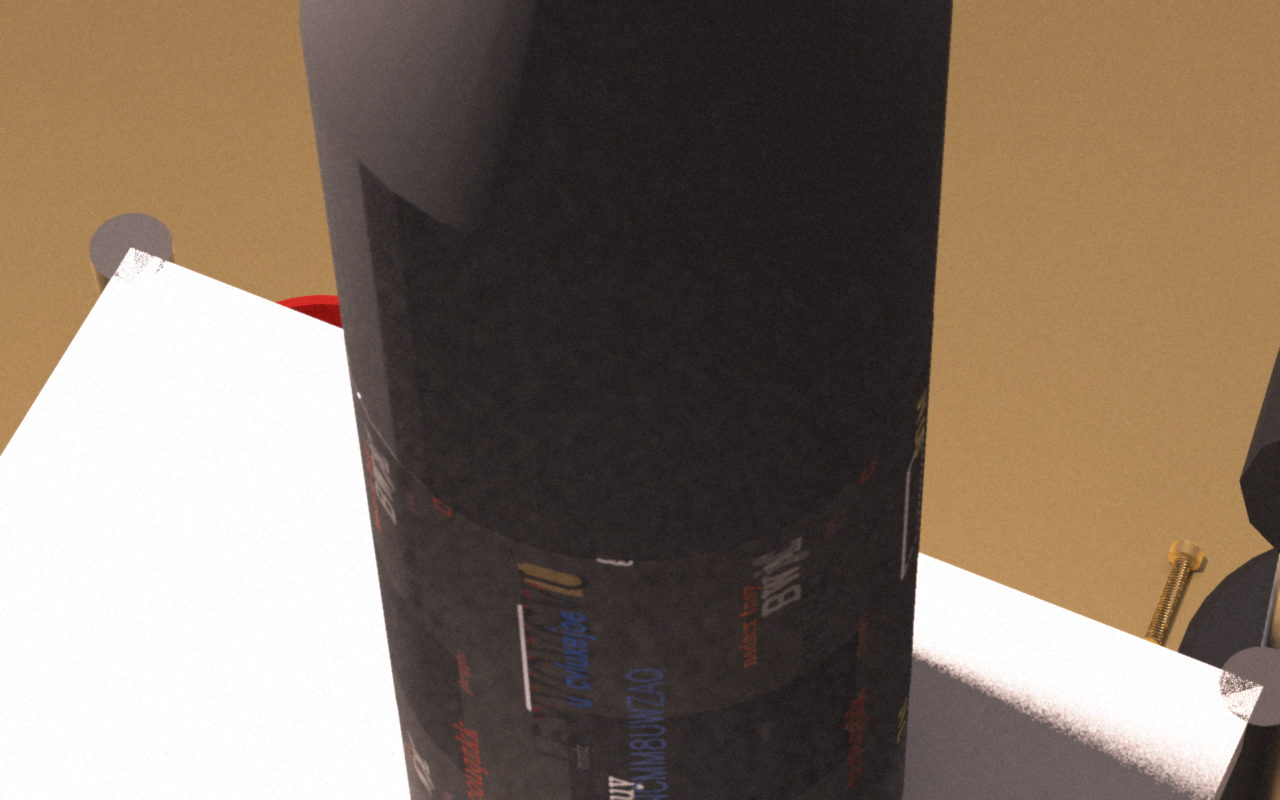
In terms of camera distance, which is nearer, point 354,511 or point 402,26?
point 402,26

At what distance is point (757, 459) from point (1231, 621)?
626 mm

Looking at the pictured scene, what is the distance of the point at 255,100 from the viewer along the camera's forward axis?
1.383 meters

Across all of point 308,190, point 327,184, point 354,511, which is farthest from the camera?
point 308,190

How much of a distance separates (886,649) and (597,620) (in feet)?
0.230

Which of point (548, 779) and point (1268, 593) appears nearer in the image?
point (548, 779)

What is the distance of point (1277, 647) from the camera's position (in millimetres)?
1190

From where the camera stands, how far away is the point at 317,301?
4.103 feet

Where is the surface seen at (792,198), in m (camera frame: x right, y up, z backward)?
(0.020, 0.026, -0.587)

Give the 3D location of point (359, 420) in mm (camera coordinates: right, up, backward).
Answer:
(-42, -3, -676)

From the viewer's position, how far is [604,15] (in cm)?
56.8

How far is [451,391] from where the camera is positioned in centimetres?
62.7

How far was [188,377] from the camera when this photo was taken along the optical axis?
0.853 metres

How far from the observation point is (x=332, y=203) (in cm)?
62.4

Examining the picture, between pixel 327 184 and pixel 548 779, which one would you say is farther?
pixel 548 779

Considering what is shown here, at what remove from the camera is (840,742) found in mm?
727

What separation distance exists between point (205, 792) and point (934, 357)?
55.4cm

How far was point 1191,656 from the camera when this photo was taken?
1236mm

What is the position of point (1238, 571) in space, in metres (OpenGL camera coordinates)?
(0.166, -0.047, -1.252)

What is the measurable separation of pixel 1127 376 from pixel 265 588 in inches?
21.28

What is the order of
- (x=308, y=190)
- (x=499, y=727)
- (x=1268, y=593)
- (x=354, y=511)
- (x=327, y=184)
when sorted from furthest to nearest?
(x=308, y=190) > (x=1268, y=593) > (x=354, y=511) > (x=499, y=727) > (x=327, y=184)

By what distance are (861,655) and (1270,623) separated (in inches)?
19.92

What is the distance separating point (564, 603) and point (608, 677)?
0.072 ft
